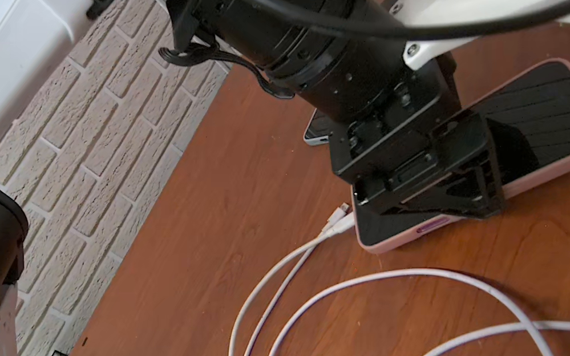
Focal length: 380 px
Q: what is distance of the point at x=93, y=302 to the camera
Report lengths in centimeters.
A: 72.1
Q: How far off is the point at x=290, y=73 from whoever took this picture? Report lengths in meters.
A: 0.221
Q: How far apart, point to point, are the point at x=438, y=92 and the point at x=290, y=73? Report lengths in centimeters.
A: 7.4
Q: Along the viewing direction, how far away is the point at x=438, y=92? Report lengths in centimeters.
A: 21.1
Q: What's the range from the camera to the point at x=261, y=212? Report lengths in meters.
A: 0.484
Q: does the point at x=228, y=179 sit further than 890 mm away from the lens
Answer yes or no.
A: no
